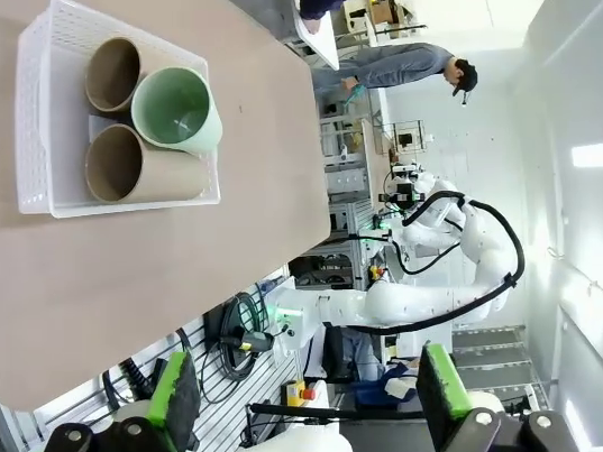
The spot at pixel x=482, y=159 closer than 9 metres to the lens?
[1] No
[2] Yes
2

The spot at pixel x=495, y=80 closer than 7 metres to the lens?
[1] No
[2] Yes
2

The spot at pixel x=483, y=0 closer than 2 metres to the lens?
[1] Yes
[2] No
2

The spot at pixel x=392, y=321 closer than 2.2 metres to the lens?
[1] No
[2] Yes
2

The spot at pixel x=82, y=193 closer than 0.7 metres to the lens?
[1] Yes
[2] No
1

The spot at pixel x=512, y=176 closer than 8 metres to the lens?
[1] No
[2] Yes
2

